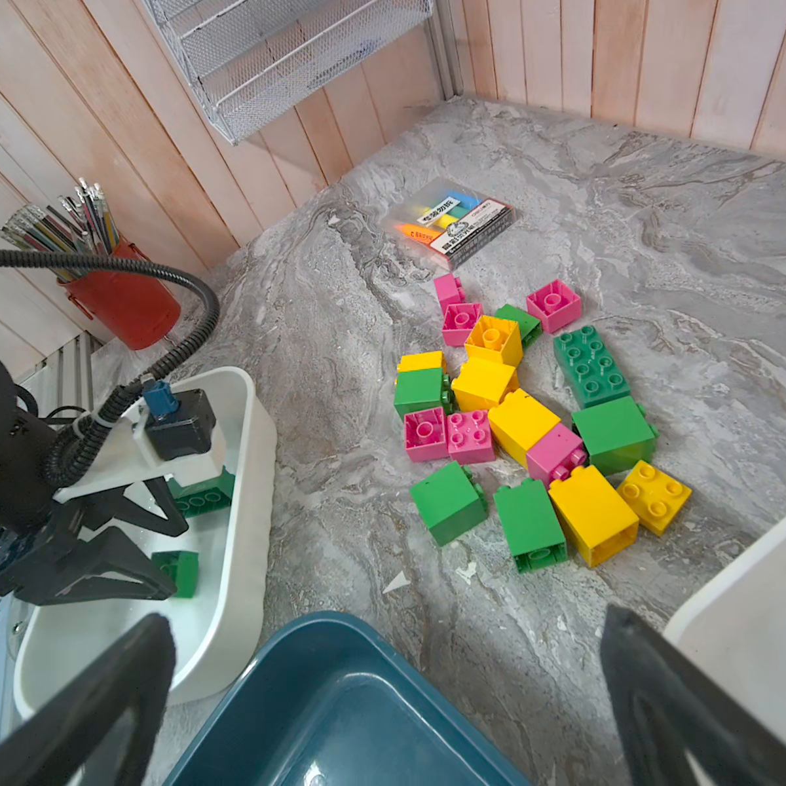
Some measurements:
> With the gripper opened to 1 cm, will the bright green square brick at [524, 503] fit between the fingers?
No.
> In three-dimensional space, how far apart are the bright green square brick at [524, 503] and the red pencil cup at [131, 301]? Tell me briefly.
About 53.8 cm, straight-line.
> Work out how far the red pencil cup is from the camera's viewpoint. Answer in a sentence.
That's 57.2 cm.
> I need to know which is nearer the camera, the bright green square brick at [524, 503] or the pink brick at [471, 449]. Answer in a sentence.
The bright green square brick is nearer.
